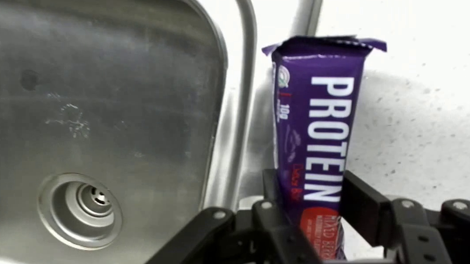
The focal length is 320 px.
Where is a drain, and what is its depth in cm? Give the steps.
Location: (80, 211)
Edges: (41, 186), (116, 235)
Span in pixels = √((116 - 41)² + (235 - 186)²) = 90 px
Physical span ≈ 11.5 cm
Depth = focal length · physical span / span in pixels = 320 · 11.5 / 90 = 40.9 cm
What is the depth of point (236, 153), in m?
0.226
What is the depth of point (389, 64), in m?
0.193
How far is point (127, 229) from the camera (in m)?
0.424
